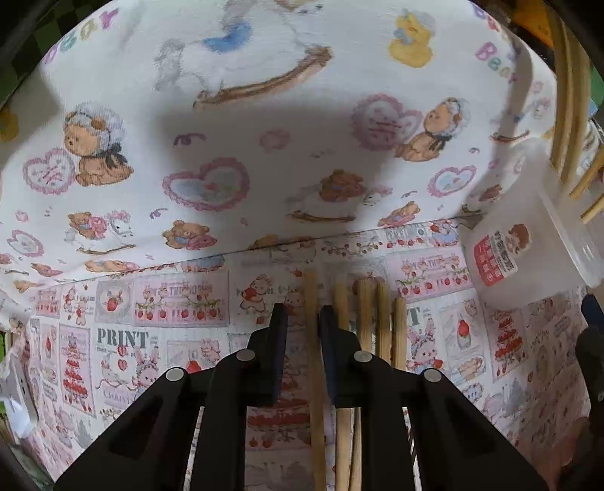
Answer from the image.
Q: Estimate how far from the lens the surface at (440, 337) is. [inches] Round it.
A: The depth is 5 inches.
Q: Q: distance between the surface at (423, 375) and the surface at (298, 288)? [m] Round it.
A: That's roughly 0.09 meters.
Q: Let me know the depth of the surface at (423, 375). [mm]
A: Approximately 62 millimeters.
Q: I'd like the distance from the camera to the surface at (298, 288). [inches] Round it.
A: I'd estimate 5 inches.
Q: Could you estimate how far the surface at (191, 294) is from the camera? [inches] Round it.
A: The camera is 5 inches from the surface at (191, 294).
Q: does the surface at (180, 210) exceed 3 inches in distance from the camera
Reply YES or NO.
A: YES.
